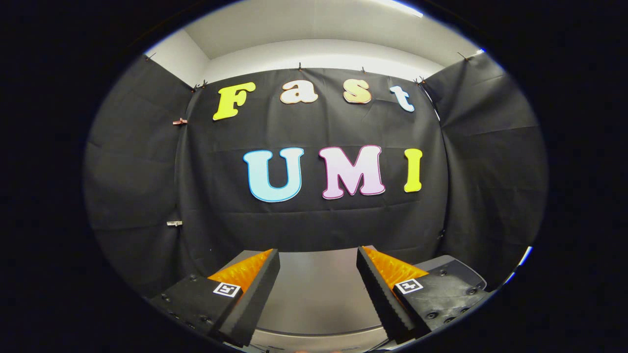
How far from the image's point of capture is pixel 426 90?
80.4cm

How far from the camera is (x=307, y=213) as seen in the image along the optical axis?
29.26 inches

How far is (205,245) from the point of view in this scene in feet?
2.184

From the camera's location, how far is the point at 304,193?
753 mm

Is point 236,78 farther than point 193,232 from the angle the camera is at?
Yes

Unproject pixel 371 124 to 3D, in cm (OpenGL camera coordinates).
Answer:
(29.4, 35.2, -80.3)

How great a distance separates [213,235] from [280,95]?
40.06 inches

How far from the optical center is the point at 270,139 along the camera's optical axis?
76.7 centimetres

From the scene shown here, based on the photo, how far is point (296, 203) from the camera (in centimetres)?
74.5

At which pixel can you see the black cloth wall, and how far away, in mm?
(314, 220), 742 mm

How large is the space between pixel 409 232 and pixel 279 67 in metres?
1.490

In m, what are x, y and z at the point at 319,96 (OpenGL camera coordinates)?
(0.006, 0.550, -0.804)

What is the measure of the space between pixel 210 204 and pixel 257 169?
365 mm

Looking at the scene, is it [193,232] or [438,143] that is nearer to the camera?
[193,232]

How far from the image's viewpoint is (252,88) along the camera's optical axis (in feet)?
2.537

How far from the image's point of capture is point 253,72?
2.571ft

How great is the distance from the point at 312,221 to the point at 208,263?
747 mm
